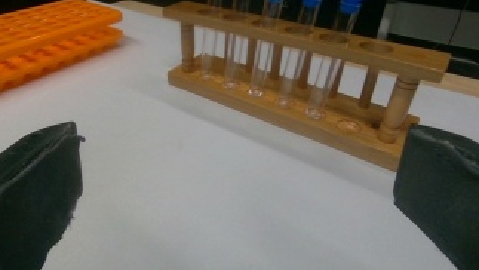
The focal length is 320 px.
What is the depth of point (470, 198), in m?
0.07
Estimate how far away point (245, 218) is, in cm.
21.2
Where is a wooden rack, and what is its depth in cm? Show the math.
Location: (362, 128)
Opposite edges: (287, 128), (308, 26)
Size in the image = sqrt((308 - 287)^2 + (128 - 26)^2) = 104 px
Physical size: about 8.8 cm
Distance from the camera = focal length * physical size / size in the image = 320 * 8.8 / 104 = 27.1 cm
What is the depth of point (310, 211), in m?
0.22
